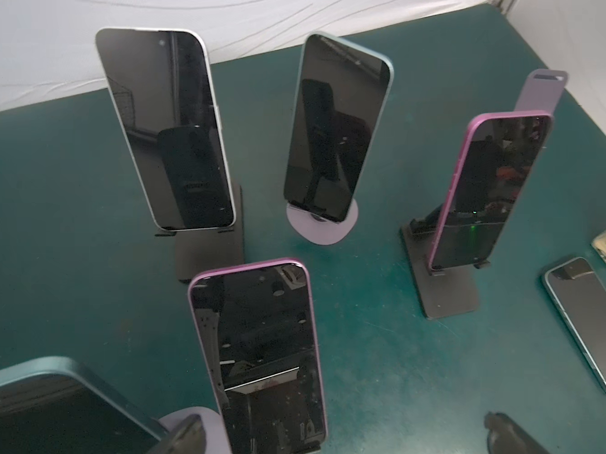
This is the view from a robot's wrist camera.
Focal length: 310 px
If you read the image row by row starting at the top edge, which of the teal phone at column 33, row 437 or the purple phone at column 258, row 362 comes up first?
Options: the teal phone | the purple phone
the purple phone
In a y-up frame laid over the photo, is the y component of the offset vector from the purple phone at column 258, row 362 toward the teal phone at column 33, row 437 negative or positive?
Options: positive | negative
negative
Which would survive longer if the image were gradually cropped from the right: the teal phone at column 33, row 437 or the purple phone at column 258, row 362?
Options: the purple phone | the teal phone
the teal phone
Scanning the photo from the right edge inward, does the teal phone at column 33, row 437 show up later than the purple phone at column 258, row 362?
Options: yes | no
yes
